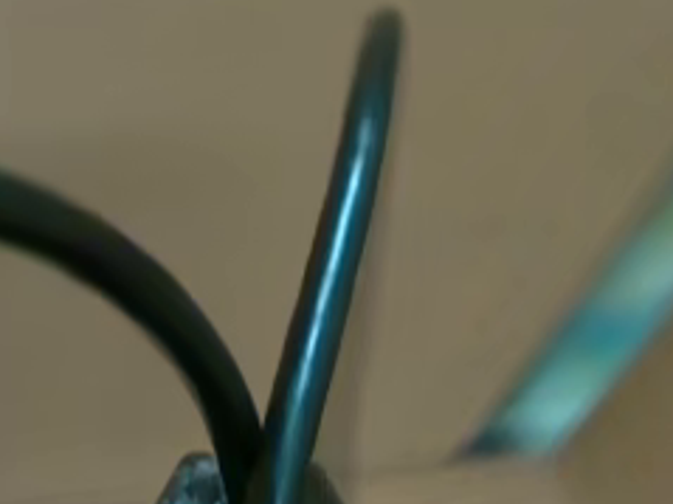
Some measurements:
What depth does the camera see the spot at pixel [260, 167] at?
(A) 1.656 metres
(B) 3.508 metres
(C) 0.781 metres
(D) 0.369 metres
(D)
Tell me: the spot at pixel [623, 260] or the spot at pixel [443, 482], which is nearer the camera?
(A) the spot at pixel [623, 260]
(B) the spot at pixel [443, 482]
(A)
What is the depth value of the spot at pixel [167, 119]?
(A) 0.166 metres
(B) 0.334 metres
(B)
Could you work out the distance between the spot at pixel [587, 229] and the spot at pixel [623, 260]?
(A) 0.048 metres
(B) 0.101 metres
(A)
